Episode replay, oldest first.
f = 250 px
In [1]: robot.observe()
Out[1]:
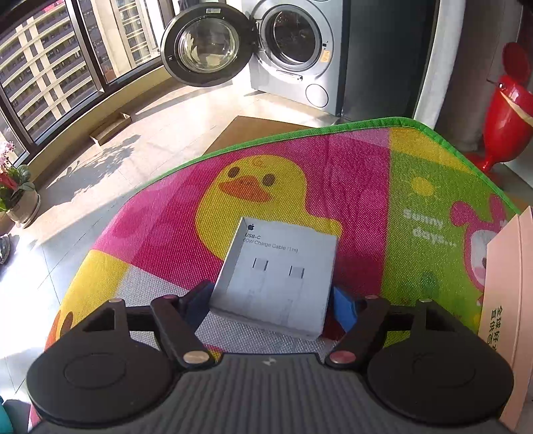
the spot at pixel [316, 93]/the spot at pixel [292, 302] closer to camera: The spot at pixel [292, 302]
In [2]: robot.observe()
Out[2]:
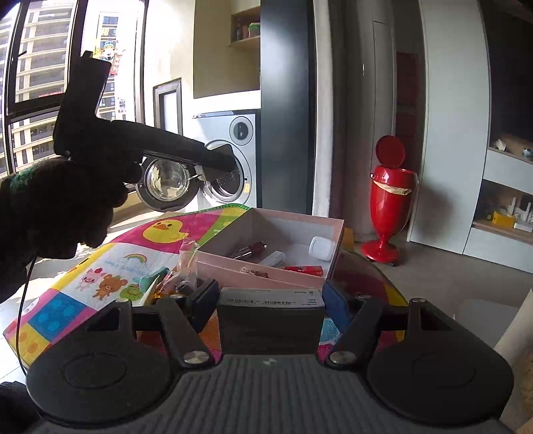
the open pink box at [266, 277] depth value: 32.0 centimetres
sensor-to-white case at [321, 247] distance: 43.4 centimetres
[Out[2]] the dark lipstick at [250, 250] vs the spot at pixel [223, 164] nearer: The spot at pixel [223, 164]
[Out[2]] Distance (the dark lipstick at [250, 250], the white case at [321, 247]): 13.0 centimetres
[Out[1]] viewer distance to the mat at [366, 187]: 20.9 centimetres
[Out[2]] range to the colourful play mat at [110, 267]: 40.9 centimetres
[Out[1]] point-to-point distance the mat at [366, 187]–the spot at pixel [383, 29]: 91.2 centimetres
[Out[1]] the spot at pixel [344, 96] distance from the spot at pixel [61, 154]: 177.4 centimetres
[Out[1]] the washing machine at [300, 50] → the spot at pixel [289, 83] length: 19.9 centimetres
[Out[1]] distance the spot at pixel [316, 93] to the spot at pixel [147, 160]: 91.1 centimetres
